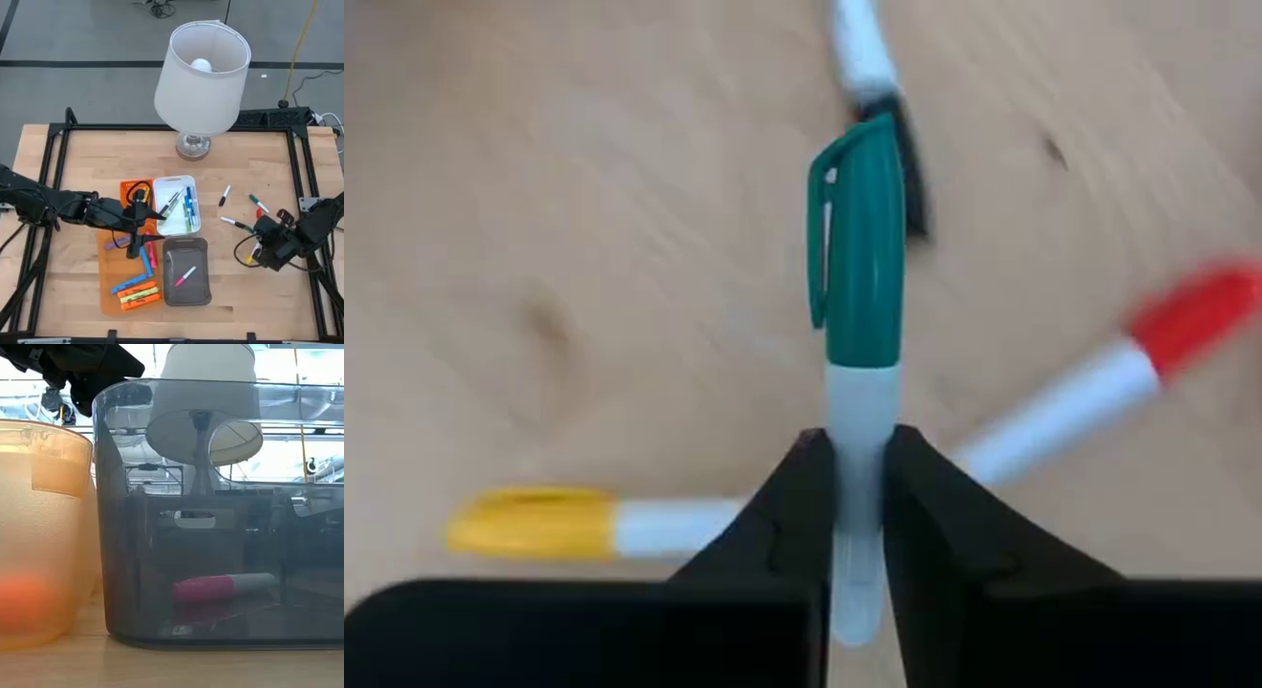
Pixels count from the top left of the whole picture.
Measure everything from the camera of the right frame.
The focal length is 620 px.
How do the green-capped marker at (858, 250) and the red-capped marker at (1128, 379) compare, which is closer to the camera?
The green-capped marker
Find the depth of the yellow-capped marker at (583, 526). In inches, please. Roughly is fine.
Roughly 5 inches
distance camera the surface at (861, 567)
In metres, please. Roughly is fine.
Roughly 0.10 metres
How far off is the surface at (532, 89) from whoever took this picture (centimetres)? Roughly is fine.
Roughly 16 centimetres
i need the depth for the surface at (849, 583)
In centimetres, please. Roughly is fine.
Roughly 10 centimetres
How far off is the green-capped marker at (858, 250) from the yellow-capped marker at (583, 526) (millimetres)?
Roughly 92 millimetres
